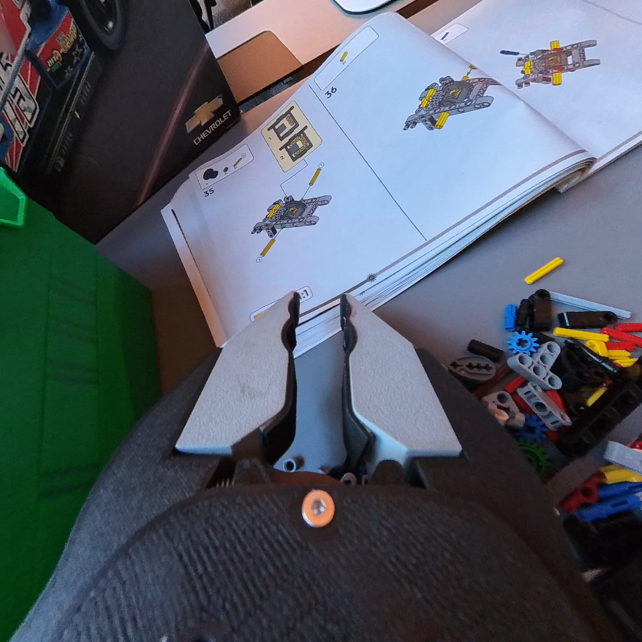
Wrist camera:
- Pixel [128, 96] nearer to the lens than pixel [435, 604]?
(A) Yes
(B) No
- B
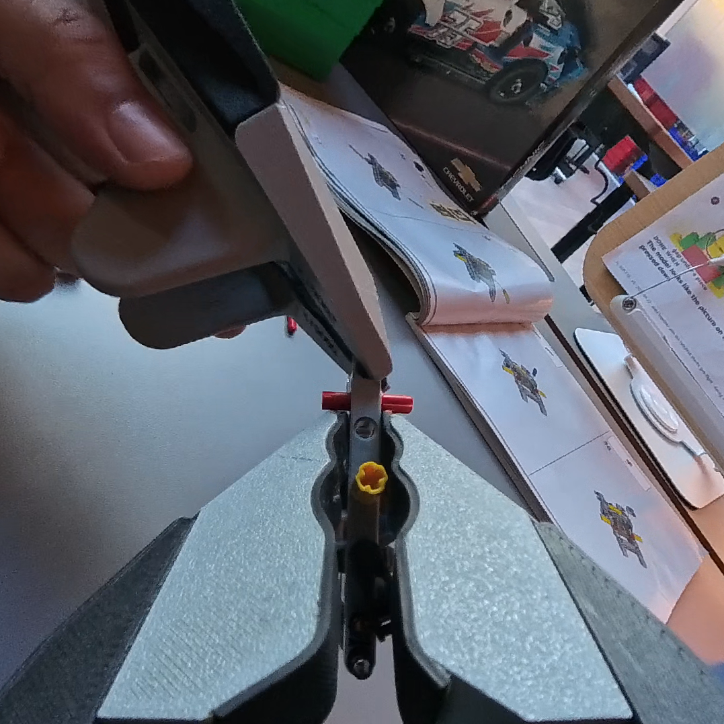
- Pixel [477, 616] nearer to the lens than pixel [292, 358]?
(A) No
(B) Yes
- B
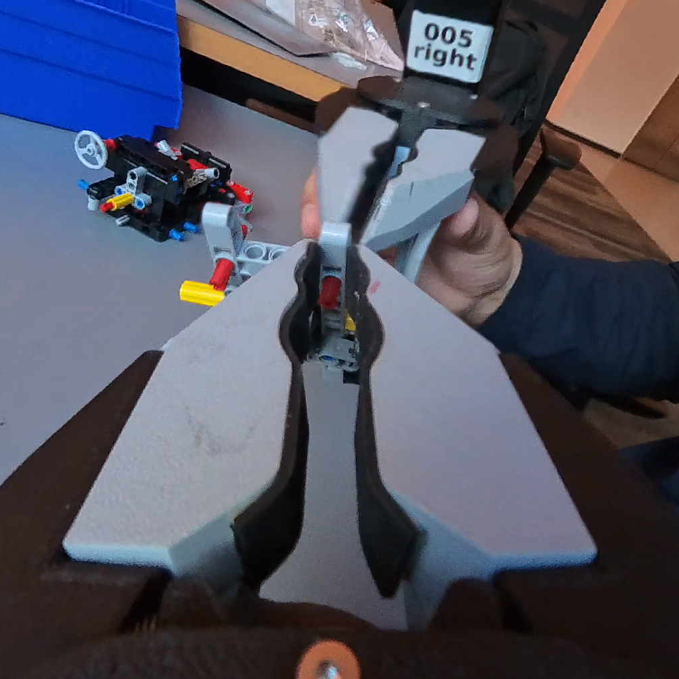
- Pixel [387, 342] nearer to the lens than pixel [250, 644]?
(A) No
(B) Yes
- A
